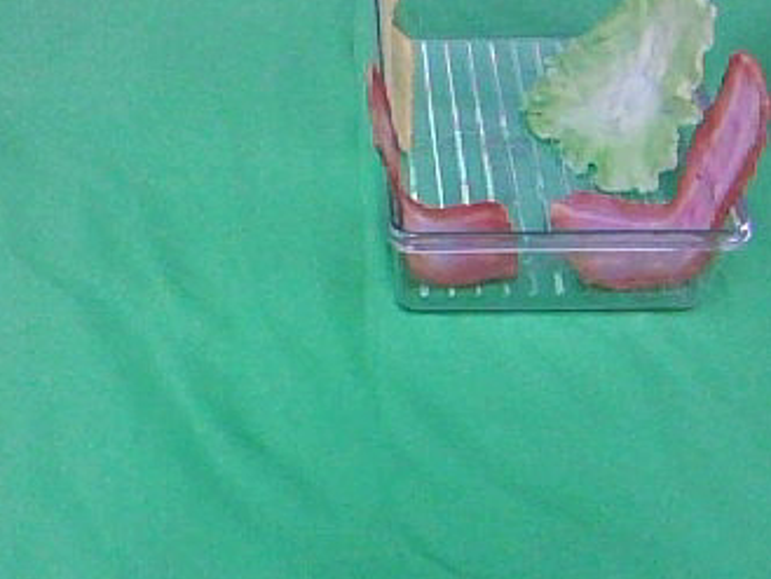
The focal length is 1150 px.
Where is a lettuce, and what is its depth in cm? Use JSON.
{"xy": [615, 97], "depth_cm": 52.2}
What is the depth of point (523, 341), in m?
0.45
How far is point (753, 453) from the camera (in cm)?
42.1
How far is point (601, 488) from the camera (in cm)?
41.1
